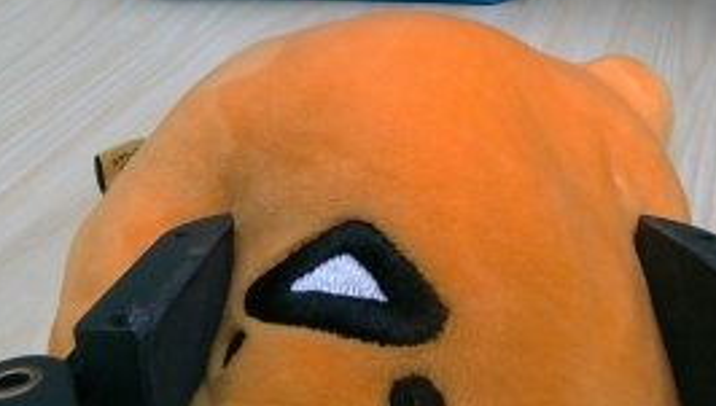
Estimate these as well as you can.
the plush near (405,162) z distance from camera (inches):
3.0
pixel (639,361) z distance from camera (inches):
3.0
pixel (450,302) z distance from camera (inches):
2.8
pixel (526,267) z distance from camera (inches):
2.9
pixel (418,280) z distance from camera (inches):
2.8
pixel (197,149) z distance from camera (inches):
3.7
